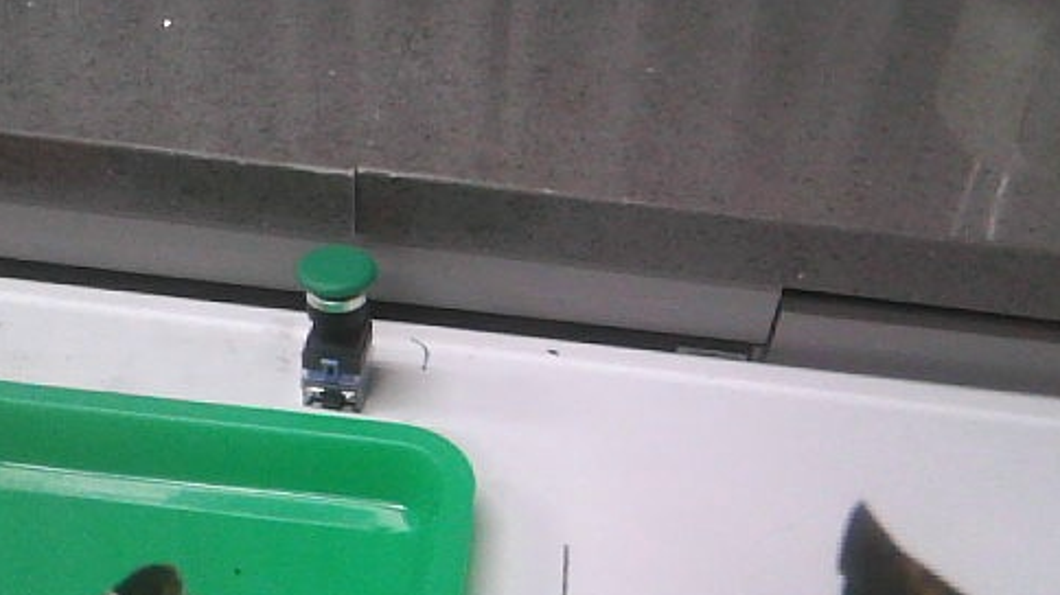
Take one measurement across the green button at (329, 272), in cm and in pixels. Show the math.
Physical size: about 3.6 cm
Opposite edges: (298, 272), (377, 272)
Apparent size = 377 - 298 = 79 px
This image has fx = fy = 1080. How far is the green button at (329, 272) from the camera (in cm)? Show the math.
Depth = focal length * physical size / apparent size = 1080 * 3.6 / 79 = 49.2 cm
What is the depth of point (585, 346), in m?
0.59
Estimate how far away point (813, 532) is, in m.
0.49
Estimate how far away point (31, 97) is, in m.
0.57
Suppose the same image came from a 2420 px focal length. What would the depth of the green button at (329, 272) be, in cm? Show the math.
Depth = focal length * physical size / apparent size = 2420 * 3.6 / 79 = 110.3 cm
